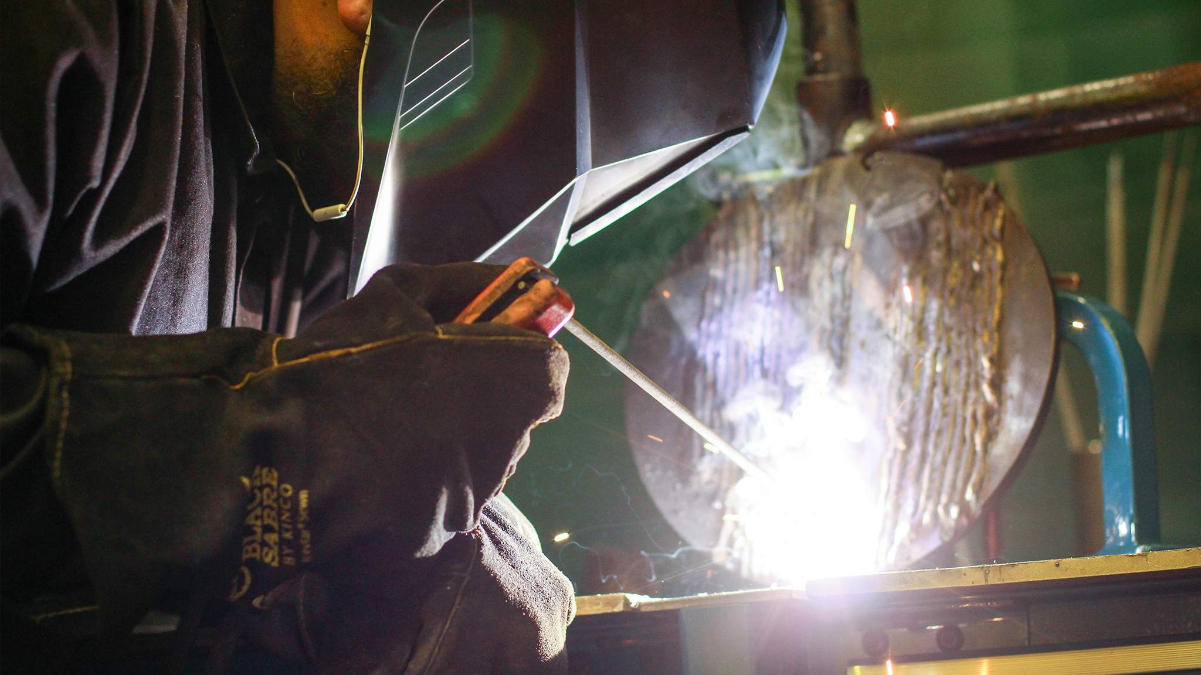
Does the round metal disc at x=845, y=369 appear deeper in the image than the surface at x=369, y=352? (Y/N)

Y

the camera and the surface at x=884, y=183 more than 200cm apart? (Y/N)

N

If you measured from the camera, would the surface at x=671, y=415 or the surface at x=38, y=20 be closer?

the surface at x=38, y=20

